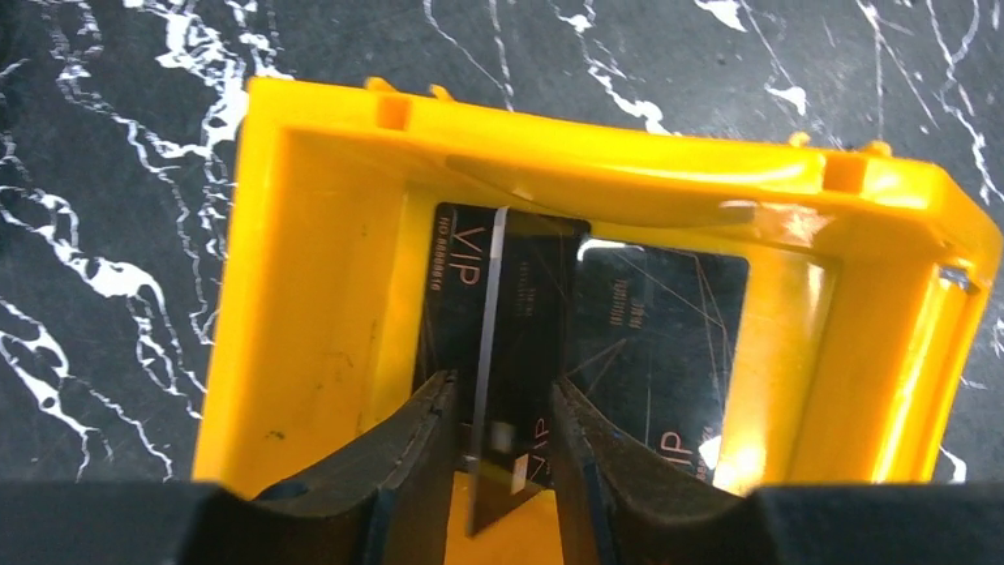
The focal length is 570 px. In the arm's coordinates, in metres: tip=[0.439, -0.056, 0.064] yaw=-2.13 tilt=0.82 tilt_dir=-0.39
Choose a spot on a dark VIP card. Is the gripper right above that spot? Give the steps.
Dark VIP card: pixel (656, 294)
Where the gripper would land: (501, 385)
Gap right in the picture: about 0.042 m
Gap up in the picture: about 0.023 m
Picture right, in the arm's axes = (cos(yaw), sin(yaw)) = (cos(-2.13), sin(-2.13)) = (-0.531, -0.848)
Picture up, in the arm's axes = (-sin(yaw), cos(yaw)) = (0.848, -0.531)
Move = gap right * picture right + gap up * picture up = 0.042 * (-0.531, -0.848) + 0.023 * (0.848, -0.531) = (-0.003, -0.048) m
New position = tip + move = (0.439, -0.056) + (-0.003, -0.048) = (0.436, -0.104) m
Distance to move = sqrt((-0.003)^2 + (-0.048)^2) = 0.048 m
Lined up (within 0.02 m)? 0.048 >= 0.02, so no
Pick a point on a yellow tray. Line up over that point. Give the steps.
Yellow tray: pixel (875, 274)
Where the gripper would land: (501, 385)
Gap right in the picture: about 0.097 m
Gap up in the picture: about 0.029 m
Picture right, in the arm's axes = (cos(yaw), sin(yaw)) = (cos(-2.13), sin(-2.13)) = (-0.531, -0.848)
Picture up, in the arm's axes = (-sin(yaw), cos(yaw)) = (0.848, -0.531)
Move = gap right * picture right + gap up * picture up = 0.097 * (-0.531, -0.848) + 0.029 * (0.848, -0.531) = (-0.027, -0.098) m
New position = tip + move = (0.439, -0.056) + (-0.027, -0.098) = (0.412, -0.154) m
Distance to move = sqrt((-0.027)^2 + (-0.098)^2) = 0.102 m
Lined up before the move (within 0.02 m)? 0.102 >= 0.02, so no
